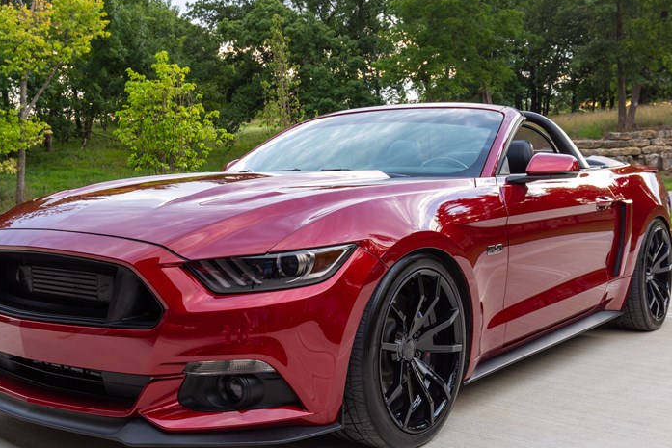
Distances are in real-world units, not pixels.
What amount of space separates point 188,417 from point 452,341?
3.89 ft

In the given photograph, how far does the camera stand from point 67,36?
27870 millimetres

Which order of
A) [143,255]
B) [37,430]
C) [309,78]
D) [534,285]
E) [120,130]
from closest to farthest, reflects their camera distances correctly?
[143,255] → [37,430] → [534,285] → [120,130] → [309,78]

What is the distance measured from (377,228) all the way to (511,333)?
1183mm

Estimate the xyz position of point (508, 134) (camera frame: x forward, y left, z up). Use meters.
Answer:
(3.93, -0.85, 0.44)

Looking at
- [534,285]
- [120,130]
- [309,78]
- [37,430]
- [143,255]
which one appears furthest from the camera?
[309,78]

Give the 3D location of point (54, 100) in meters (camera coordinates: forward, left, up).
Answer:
(43.29, 15.79, 6.93)

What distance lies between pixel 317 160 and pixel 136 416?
6.12 feet

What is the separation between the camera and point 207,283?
97.9 inches

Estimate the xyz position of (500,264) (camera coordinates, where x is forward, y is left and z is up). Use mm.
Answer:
(3453, -717, -177)

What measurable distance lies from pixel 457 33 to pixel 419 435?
3426 centimetres

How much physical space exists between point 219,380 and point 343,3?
51.0 metres

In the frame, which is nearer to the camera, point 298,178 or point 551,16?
point 298,178

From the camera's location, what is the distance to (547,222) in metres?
3.84

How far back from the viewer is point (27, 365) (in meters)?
2.80

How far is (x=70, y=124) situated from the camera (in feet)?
147

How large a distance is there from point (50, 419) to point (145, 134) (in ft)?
57.2

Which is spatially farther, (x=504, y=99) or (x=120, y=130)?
(x=504, y=99)

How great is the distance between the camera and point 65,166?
1634 inches

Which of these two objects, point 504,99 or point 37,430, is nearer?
point 37,430

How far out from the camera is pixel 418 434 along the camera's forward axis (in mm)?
2996

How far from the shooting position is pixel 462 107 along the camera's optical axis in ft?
14.0

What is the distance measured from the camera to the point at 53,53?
1016 inches
